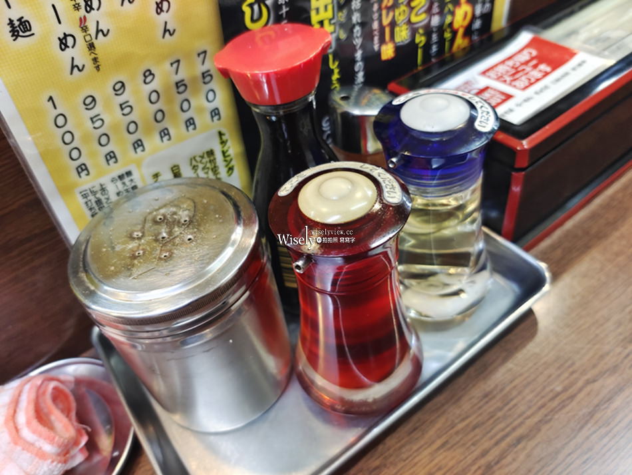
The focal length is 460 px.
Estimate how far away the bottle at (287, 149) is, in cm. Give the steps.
Edge pixels: (222, 47), (296, 312)
Real span ≈ 13.3 cm
Span in the image = √((296 - 222)² + (312 - 47)²) = 275 px
Distance from the camera = focal length × real span / span in the image = 460 × 13.3 / 275 = 22.2 cm
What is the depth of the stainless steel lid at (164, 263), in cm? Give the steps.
Edge pixels: (70, 250), (259, 248)
Real span ≈ 6.8 cm
Span in the image = √((259 - 70)² + (250 - 248)²) = 189 px
Distance from the camera = focal length × real span / span in the image = 460 × 6.8 / 189 = 16.6 cm
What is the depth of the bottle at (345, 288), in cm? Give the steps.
Edge pixels: (335, 162), (355, 414)
Real span ≈ 10.7 cm
Span in the image = √((355 - 335)² + (414 - 162)²) = 253 px
Distance from the camera = focal length × real span / span in the image = 460 × 10.7 / 253 = 19.5 cm
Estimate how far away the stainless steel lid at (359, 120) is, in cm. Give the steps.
Edge pixels: (360, 85), (360, 154)
Real span ≈ 3.8 cm
Span in the image = 154 - 85 = 69 px
Distance from the camera = focal length × real span / span in the image = 460 × 3.8 / 69 = 25.3 cm
